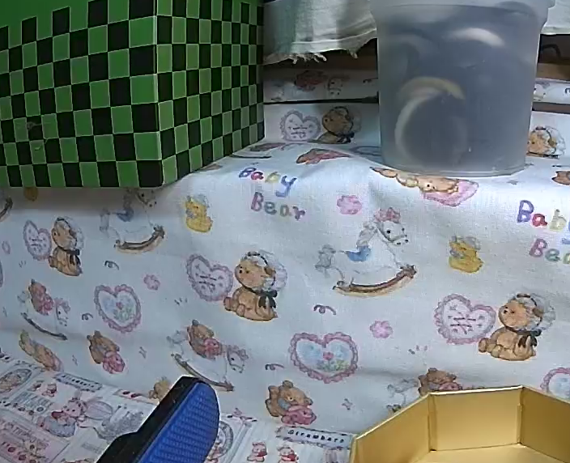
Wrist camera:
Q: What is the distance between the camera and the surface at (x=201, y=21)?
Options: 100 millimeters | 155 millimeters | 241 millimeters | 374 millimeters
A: 241 millimeters
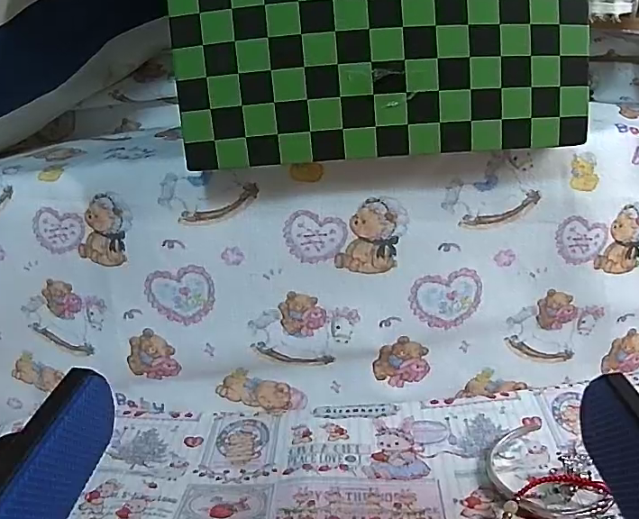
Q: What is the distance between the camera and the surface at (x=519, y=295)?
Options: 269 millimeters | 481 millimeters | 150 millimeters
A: 269 millimeters
